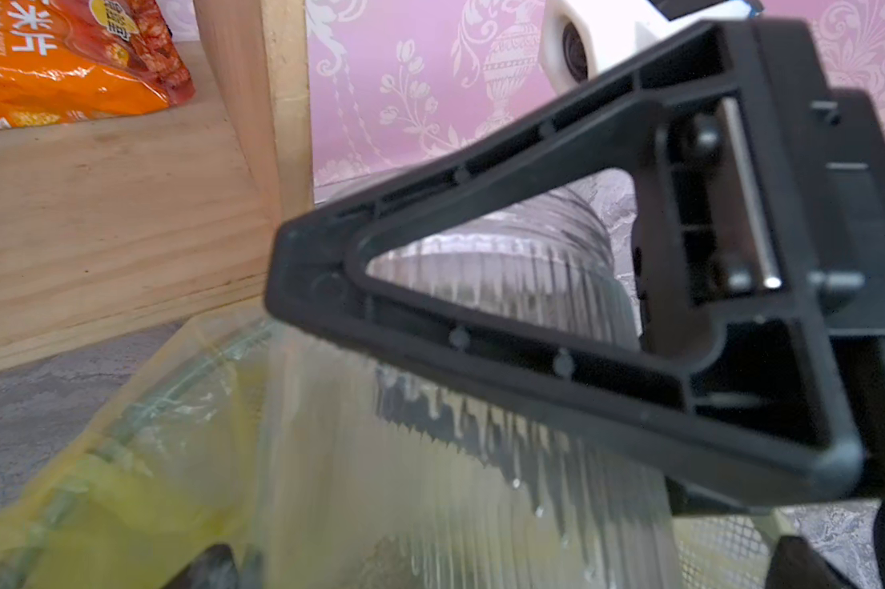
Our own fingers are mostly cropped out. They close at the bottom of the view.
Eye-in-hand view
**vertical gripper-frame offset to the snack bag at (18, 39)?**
Up 6.0cm

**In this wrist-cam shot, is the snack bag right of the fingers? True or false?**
False

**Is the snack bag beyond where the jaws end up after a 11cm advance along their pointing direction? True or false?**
True

